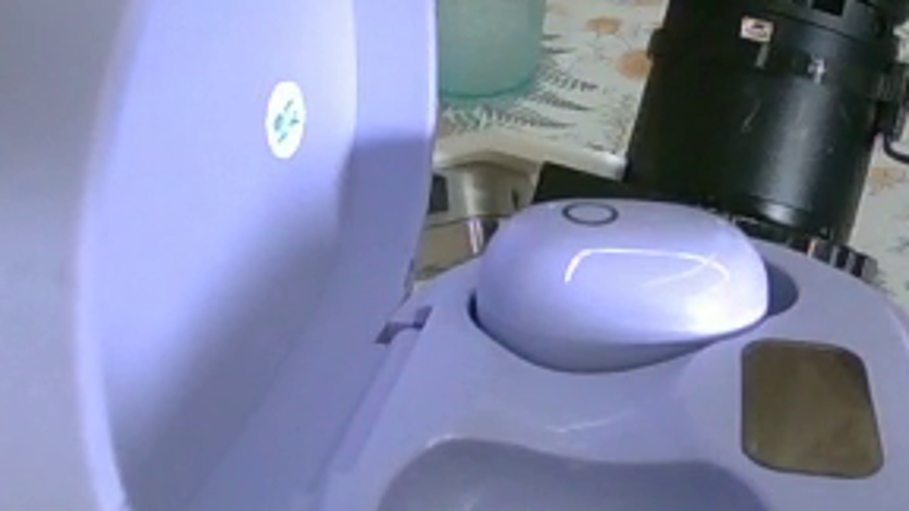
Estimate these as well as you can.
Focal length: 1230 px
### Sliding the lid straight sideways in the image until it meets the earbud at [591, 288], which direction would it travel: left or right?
right

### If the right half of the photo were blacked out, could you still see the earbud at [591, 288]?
no

